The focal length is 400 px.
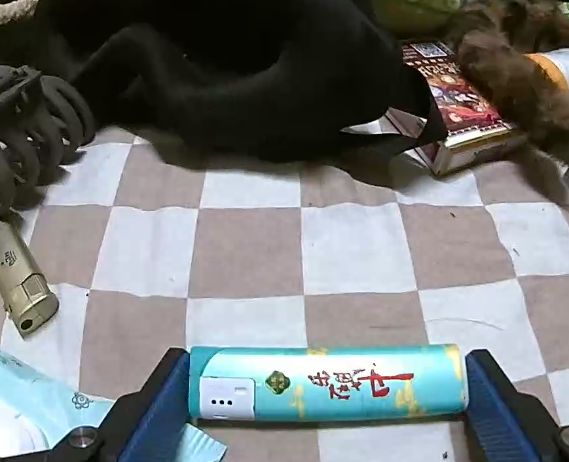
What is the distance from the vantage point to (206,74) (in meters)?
0.15

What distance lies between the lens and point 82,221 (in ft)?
0.50

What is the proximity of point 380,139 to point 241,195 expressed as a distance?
0.195ft

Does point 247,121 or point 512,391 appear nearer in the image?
point 512,391

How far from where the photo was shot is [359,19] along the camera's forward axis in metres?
0.13

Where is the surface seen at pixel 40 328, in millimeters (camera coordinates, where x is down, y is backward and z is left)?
(34, -123, 89)

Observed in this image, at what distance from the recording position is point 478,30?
0.574 feet

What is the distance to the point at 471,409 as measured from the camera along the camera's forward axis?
96mm

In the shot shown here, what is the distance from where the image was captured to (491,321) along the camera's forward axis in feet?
0.40

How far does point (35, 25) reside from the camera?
17.4 cm

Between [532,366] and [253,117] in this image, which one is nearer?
[532,366]

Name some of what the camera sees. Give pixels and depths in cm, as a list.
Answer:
- teal tube-shaped pack (326, 383): 10.2 cm
- black neck pillow (211, 43): 15.6 cm

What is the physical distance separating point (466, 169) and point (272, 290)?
10.0 centimetres

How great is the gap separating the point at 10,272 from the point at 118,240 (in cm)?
4.7

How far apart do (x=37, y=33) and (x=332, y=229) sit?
0.20m

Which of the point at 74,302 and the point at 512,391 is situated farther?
the point at 74,302

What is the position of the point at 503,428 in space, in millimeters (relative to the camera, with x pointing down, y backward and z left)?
(45, -73, -48)

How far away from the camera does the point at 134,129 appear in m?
0.18
